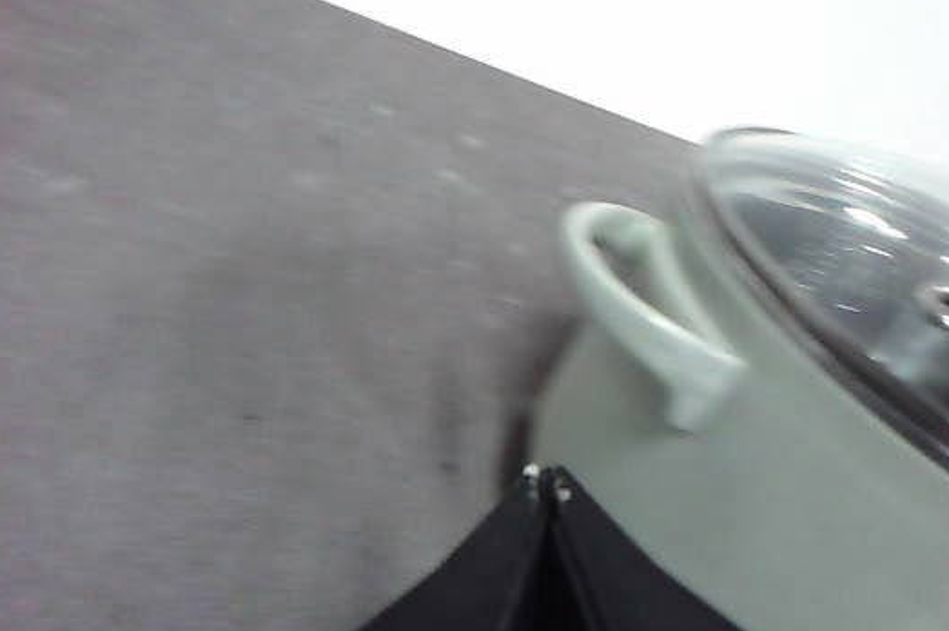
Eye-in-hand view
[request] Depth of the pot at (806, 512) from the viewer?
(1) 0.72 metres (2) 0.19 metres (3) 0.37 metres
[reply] 2
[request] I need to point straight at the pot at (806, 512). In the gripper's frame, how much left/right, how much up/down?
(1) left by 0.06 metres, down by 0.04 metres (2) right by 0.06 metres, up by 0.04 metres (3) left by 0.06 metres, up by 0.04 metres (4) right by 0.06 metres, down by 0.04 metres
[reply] 4
